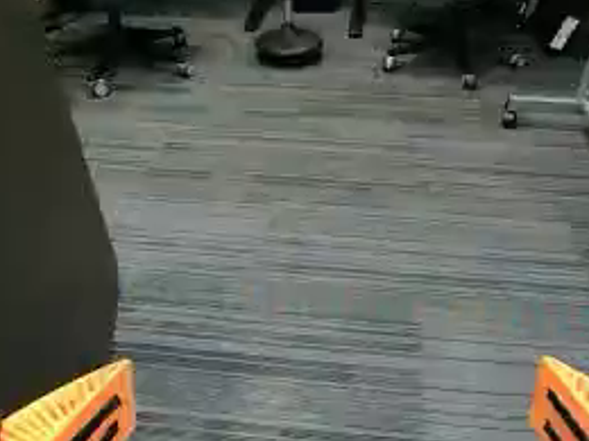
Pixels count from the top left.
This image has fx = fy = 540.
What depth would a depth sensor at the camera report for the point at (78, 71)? ~8.2 feet
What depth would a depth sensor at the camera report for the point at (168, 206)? ~5.6 feet
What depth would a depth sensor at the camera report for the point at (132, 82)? ~7.9 feet
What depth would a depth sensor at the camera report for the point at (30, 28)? ~3.1 feet
